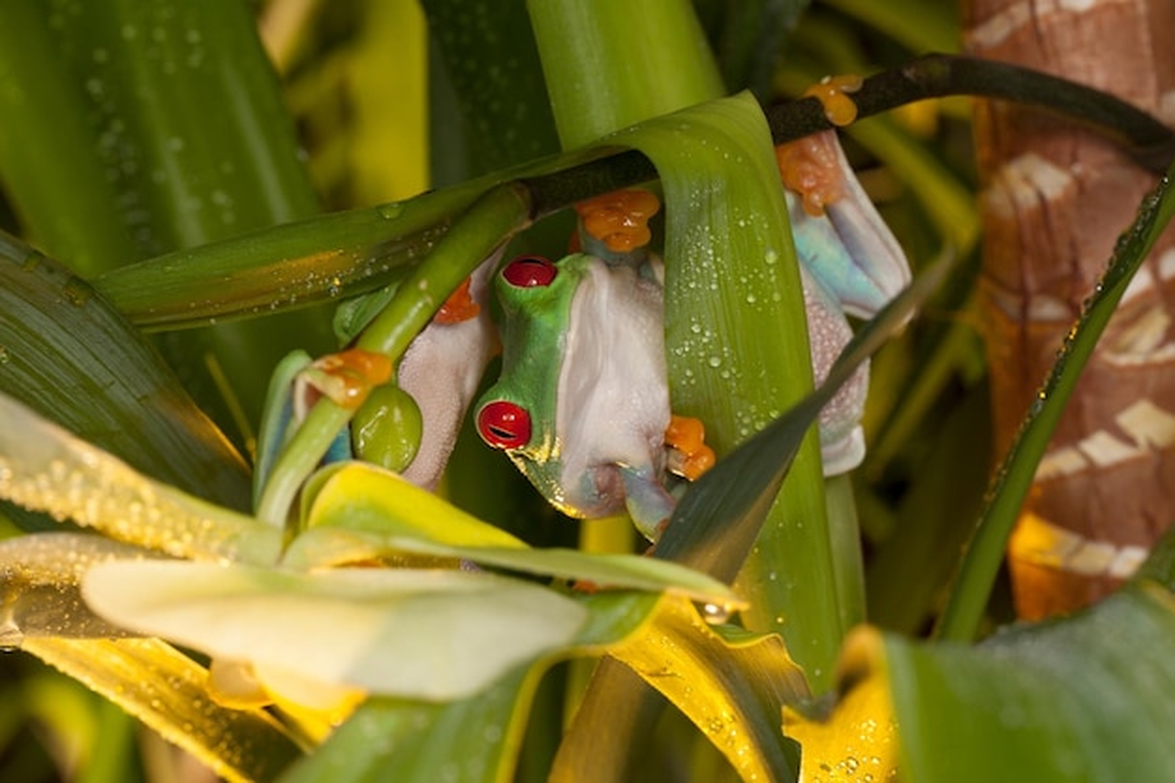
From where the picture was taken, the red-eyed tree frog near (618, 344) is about 0.201 m away.
